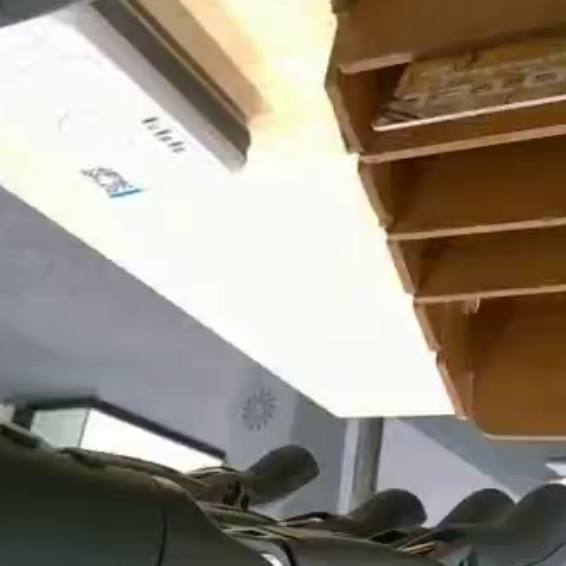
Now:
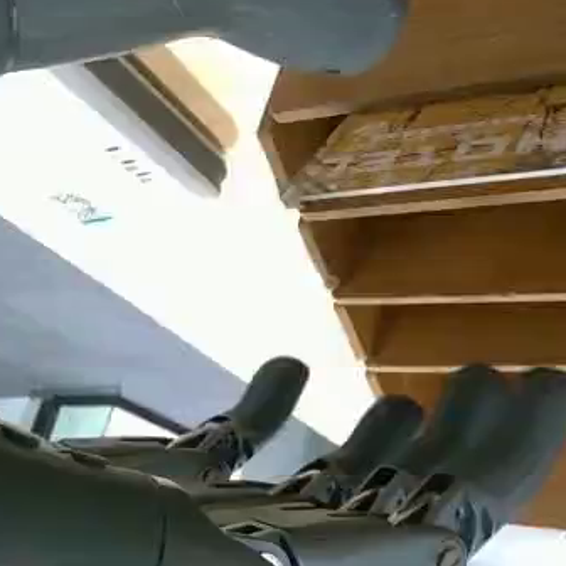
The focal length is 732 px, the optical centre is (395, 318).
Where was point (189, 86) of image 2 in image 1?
[217, 59]
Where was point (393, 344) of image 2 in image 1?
[438, 276]
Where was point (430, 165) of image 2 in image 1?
[504, 93]
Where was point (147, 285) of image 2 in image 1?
[160, 262]
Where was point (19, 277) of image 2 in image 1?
out of view
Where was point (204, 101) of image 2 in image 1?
[230, 72]
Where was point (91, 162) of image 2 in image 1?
[121, 138]
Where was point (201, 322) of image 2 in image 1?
[210, 298]
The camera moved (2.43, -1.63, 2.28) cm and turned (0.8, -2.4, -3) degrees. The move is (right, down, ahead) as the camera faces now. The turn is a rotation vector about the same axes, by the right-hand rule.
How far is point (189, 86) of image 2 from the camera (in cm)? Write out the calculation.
In image 1: (217, 59)
Lens distortion: small
Corrected for the turn = (217, 59) rotated by (-0.8, 2.4, 3) degrees = (263, 65)
Shift in x = 263 - 189 = 74 px
Pixels from centre = 263 - 395 = -132 px
Depth = (focal length · move right - pixels from centre · move ahead) / shift = (732 · 2.43 - (-132) · 2.28) / 74 = (1778.76 - (-300.96)) / 74 = 2079.72 / 74 = 28.1 cm
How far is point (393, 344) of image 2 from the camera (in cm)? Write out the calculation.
In image 1: (438, 276)
Lens distortion: small
Corrected for the turn = (438, 276) rotated by (-0.8, 2.4, 3) degrees = (471, 289)
Shift in x = 471 - 393 = 78 px
Pixels from centre = 471 - 395 = 76 px
Depth = (focal length · move right - pixels from centre · move ahead) / shift = (732 · 2.43 - 76 · 2.28) / 78 = (1778.76 - 173.28) / 78 = 1605.48 / 78 = 20.6 cm
